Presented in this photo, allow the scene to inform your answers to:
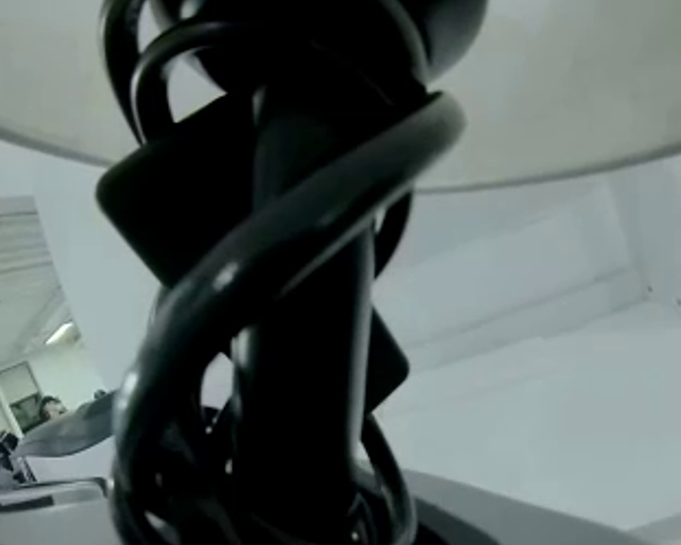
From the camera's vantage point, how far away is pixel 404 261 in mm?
887

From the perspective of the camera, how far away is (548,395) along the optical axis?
1.776ft

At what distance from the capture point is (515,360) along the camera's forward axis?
0.72 m

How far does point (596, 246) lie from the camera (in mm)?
715

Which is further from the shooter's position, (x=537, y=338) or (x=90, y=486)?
(x=537, y=338)

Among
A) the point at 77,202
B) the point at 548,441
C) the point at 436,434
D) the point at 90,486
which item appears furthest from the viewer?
the point at 77,202

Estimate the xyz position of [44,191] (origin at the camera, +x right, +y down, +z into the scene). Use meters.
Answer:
(-1.705, -0.504, 1.496)

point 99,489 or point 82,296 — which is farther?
point 82,296

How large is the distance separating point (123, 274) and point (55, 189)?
779mm

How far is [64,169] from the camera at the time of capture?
1.37m

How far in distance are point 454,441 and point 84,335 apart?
1.94m

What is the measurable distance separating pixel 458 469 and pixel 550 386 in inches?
9.99

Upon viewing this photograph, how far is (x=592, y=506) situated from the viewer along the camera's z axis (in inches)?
11.19

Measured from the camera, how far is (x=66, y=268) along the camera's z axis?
1.51 meters

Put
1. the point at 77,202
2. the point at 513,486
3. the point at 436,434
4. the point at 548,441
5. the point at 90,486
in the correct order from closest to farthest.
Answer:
the point at 90,486, the point at 513,486, the point at 548,441, the point at 436,434, the point at 77,202

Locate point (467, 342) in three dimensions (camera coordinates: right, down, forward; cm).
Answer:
(34.3, 18.5, 85.2)

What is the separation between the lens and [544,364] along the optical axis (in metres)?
0.65

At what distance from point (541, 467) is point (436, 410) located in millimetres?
295

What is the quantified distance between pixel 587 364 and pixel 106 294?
1813mm

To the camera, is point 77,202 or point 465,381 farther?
point 77,202

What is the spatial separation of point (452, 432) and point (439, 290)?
1.282 ft

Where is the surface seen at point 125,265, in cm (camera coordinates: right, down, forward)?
(-93.2, -3.9, 127.7)

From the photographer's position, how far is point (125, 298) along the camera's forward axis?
1312 millimetres
